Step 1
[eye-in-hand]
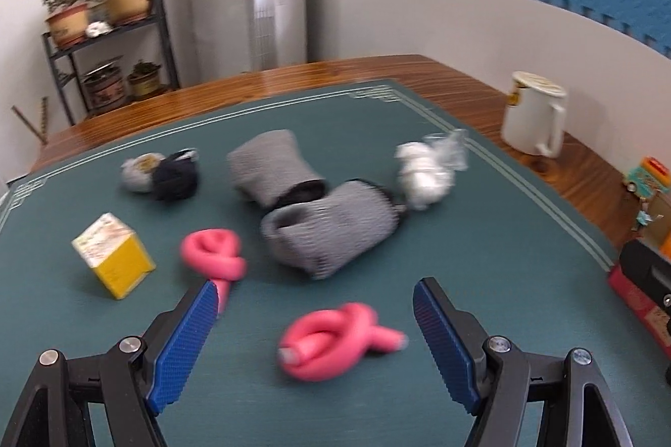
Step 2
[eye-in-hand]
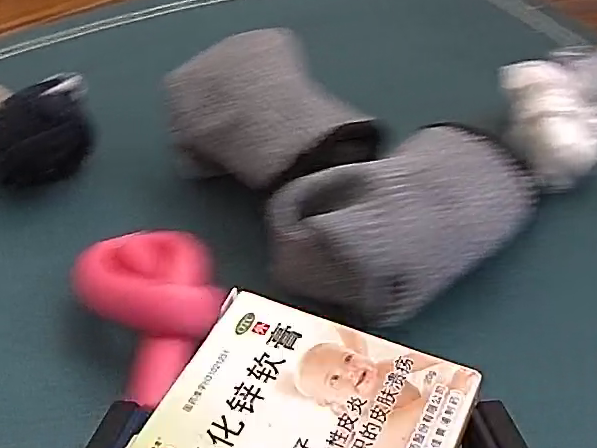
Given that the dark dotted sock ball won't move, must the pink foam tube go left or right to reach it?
Left.
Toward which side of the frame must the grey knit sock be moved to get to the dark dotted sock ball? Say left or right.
Left.
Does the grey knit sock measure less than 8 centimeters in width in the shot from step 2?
Yes.
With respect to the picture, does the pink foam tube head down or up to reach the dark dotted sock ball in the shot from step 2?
Up.
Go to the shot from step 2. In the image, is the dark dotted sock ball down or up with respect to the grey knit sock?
Up.
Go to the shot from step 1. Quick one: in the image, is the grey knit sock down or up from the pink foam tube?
Up.
